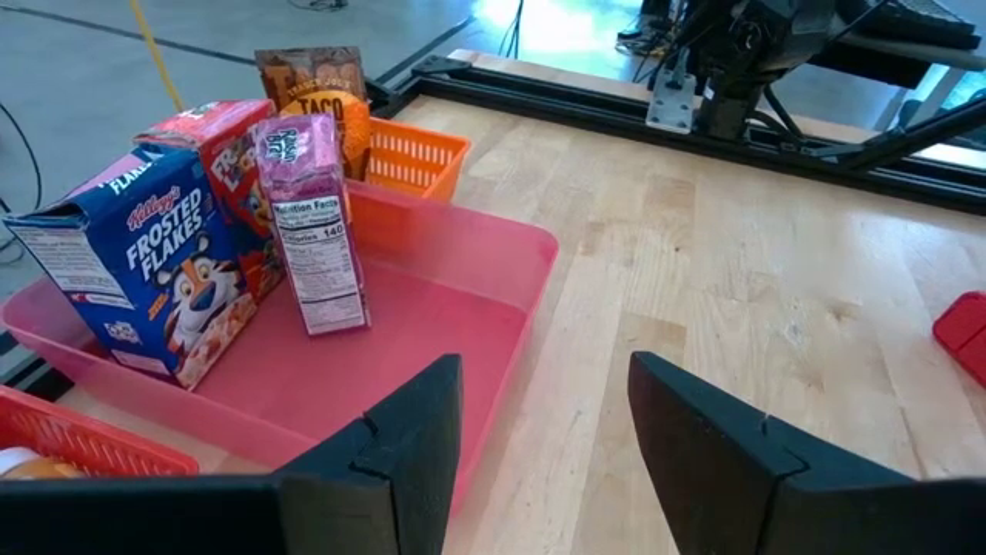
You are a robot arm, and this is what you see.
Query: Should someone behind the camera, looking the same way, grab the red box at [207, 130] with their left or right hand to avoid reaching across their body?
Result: left
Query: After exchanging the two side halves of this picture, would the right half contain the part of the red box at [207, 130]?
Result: yes
